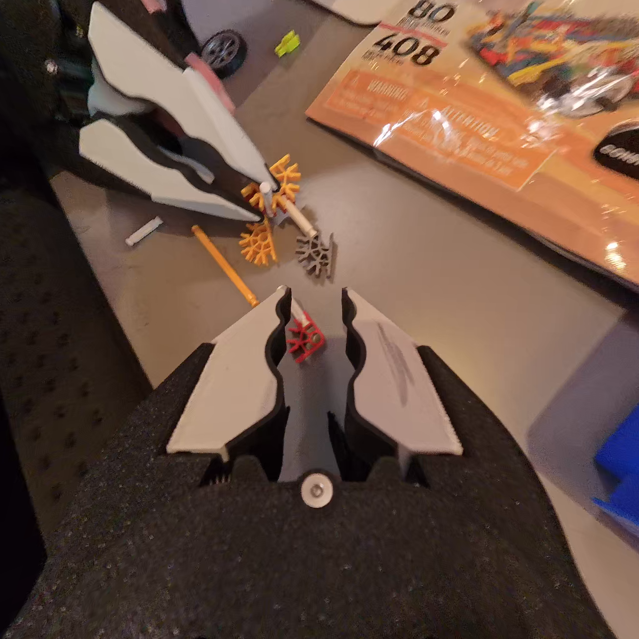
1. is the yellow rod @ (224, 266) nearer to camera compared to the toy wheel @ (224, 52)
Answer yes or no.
Yes
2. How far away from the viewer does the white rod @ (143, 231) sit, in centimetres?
21.8 centimetres.
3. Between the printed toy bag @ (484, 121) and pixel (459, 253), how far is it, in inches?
3.0 inches or so.
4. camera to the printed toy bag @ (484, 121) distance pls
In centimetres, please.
I'd say 15.4 centimetres.
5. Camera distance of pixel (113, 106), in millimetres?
Maybe 150 millimetres.
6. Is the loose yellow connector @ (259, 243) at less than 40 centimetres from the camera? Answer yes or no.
Yes
